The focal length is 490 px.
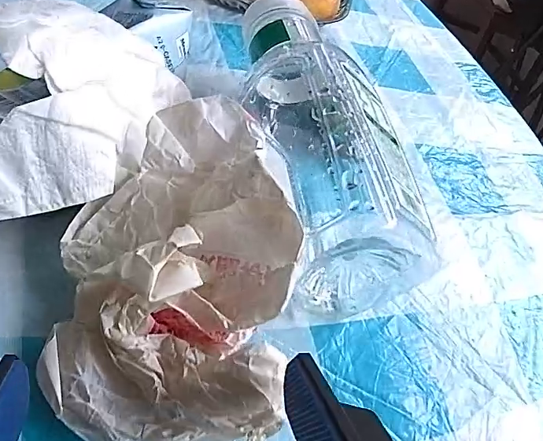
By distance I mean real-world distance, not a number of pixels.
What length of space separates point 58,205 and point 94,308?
1.48 inches

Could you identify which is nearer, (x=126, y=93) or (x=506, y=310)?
(x=126, y=93)

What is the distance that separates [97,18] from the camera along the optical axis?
16.8 cm

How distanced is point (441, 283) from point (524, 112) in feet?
4.25

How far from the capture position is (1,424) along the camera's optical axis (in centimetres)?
8.3

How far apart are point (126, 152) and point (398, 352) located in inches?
5.30

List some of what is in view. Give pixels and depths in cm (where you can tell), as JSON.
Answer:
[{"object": "empty clear plastic bottle", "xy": [337, 154]}, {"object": "crumpled white paper wrapper", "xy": [180, 295], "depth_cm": 13.9}]

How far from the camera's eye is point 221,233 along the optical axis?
0.482 feet

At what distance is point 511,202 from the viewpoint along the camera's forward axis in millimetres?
292

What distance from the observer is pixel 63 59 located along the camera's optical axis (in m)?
0.15

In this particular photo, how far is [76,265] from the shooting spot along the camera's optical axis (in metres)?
0.15

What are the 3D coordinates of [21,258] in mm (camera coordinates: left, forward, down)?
(93, 164, 14)

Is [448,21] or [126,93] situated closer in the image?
[126,93]

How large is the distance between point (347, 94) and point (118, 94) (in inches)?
3.30

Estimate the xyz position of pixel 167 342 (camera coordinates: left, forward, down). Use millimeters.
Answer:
(30, 139, 36)

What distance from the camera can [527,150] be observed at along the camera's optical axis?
13.56 inches

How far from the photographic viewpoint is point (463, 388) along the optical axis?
0.19 metres

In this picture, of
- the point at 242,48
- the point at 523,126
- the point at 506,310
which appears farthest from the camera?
the point at 523,126
